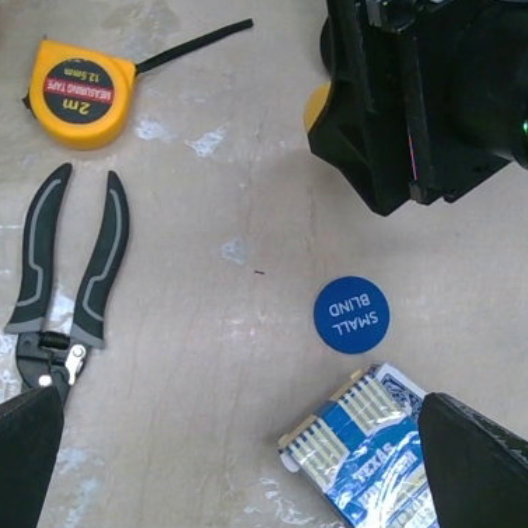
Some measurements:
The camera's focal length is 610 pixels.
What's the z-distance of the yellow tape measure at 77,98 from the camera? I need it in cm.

35

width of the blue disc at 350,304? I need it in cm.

5

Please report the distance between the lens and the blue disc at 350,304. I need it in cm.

38

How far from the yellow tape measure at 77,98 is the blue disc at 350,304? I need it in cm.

20

